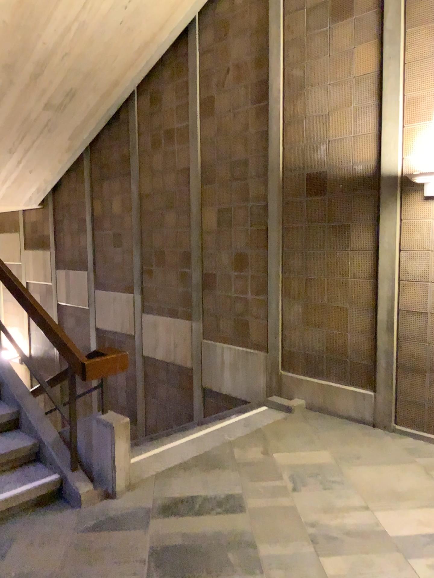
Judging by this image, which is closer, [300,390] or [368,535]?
[368,535]

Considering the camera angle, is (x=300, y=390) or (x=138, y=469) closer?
(x=138, y=469)

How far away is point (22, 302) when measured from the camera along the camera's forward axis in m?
3.35

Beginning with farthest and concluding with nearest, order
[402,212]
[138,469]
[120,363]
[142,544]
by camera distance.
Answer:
[402,212] → [138,469] → [120,363] → [142,544]

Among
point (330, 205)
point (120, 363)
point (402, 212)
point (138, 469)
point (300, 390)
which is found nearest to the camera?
point (120, 363)

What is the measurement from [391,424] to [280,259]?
1.88 metres

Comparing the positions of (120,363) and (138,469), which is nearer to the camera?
(120,363)

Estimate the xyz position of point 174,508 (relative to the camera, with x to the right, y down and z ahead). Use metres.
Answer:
(-0.26, 1.41, 3.01)

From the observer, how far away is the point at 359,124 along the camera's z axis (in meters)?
4.22

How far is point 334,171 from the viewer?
175 inches

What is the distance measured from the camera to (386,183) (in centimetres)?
410

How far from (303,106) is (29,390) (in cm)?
351

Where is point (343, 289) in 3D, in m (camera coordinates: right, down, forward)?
(1.19, 0.06, 4.48)

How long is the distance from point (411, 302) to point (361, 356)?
694mm

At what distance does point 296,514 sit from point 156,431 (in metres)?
2.30

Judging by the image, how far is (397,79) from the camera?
3.94m

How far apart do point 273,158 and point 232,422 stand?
2.63 metres

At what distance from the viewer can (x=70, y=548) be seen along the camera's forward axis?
8.65ft

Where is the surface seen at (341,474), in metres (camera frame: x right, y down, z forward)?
(0.89, 1.37, 3.43)

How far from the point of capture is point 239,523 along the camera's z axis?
9.30 feet

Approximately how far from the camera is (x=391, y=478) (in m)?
3.34

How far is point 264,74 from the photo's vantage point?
493 centimetres

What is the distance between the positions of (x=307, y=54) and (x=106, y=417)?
3.72 meters
